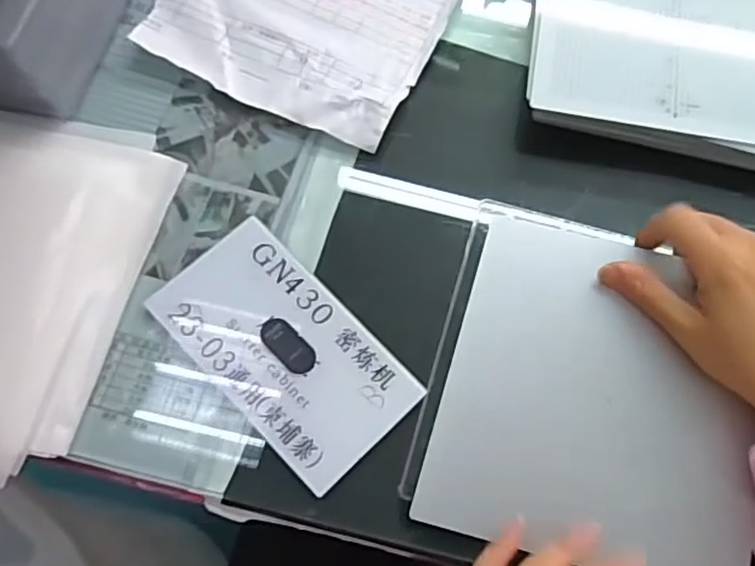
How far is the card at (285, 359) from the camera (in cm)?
36.1
